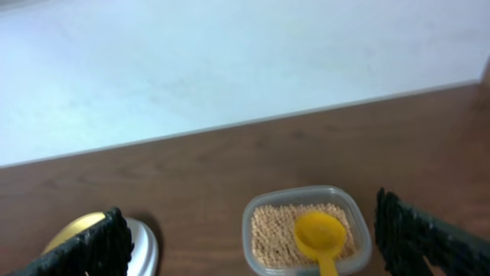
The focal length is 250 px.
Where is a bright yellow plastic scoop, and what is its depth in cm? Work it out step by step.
Location: (318, 229)
Opposite edges: (295, 237), (342, 248)
Span in the image = √((342 - 295)² + (248 - 237)²) = 48 px
True span ≈ 5.8 cm
Depth = focal length · true span / span in the image = 250 · 5.8 / 48 = 30.2 cm
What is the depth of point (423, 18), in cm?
51.4
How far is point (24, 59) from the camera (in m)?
0.520
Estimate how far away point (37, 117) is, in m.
0.610
